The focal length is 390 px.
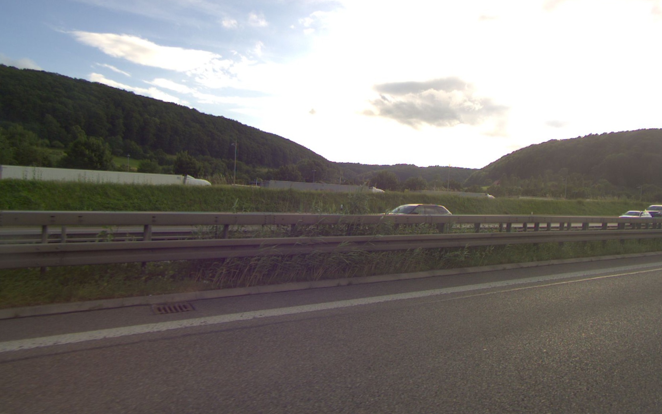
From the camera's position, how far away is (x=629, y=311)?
579 centimetres

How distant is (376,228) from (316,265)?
1625mm

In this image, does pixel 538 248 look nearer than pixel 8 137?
Yes

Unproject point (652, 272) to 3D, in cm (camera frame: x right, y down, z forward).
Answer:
(766, 149, 960)

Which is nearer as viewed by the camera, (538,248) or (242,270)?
(242,270)

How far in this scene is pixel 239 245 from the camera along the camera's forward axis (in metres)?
6.75

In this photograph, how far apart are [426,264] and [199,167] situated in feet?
229

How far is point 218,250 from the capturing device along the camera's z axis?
21.4ft

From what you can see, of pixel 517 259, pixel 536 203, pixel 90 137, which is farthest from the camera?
pixel 90 137

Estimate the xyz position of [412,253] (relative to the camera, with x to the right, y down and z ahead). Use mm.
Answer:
(1794, 973, 8681)

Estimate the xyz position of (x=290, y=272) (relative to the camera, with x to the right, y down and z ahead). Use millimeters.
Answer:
(-738, 1126, 7024)

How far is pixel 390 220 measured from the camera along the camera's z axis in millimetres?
8736

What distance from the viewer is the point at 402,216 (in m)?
8.86

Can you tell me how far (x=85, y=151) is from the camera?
59.8 metres

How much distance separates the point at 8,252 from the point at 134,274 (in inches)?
64.4

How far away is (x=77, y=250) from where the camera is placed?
215 inches

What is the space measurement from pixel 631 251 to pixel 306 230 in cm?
1193

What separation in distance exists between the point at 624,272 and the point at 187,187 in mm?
24780

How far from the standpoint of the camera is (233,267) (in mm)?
7031

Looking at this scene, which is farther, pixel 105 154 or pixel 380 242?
pixel 105 154

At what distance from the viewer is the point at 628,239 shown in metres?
14.5

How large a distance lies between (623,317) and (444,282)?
108 inches

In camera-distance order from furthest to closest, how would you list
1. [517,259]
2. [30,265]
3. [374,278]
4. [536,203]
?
[536,203] > [517,259] > [374,278] > [30,265]
